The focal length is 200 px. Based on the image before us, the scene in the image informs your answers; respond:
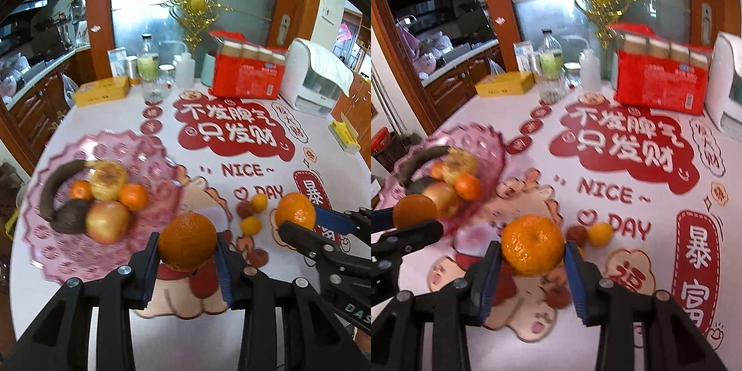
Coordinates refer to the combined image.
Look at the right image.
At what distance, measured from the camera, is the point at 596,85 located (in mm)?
543

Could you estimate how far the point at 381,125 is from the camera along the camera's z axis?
994 mm

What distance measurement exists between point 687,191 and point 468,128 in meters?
0.448

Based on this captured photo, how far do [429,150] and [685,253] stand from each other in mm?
502

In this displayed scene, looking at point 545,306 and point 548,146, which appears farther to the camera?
point 548,146

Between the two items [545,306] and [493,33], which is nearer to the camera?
[545,306]

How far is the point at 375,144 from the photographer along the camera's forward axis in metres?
0.837

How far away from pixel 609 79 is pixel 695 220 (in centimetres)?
53.4

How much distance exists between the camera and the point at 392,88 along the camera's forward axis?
849 millimetres

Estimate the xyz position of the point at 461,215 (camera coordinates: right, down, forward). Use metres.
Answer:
(-0.155, 0.049, 0.291)

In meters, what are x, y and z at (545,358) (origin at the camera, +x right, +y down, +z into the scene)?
(-0.006, 0.211, 0.169)

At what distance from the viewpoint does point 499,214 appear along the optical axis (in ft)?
1.004

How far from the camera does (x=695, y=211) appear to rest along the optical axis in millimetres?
278

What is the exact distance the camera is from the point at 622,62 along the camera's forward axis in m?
0.403

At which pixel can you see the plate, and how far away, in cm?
(484, 141), 35.1 cm

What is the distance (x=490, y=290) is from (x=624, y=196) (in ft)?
0.896

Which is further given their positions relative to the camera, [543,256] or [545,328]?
[545,328]

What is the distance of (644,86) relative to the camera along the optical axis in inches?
16.77
